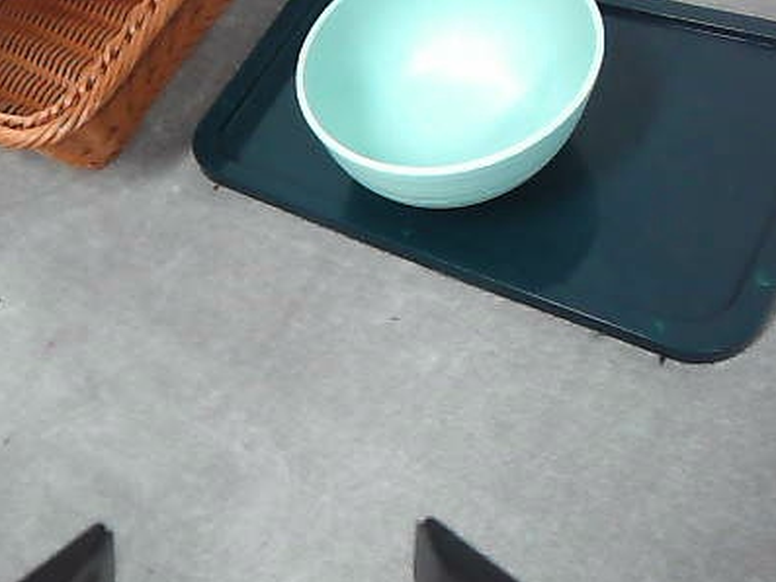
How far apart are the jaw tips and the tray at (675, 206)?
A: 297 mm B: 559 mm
A
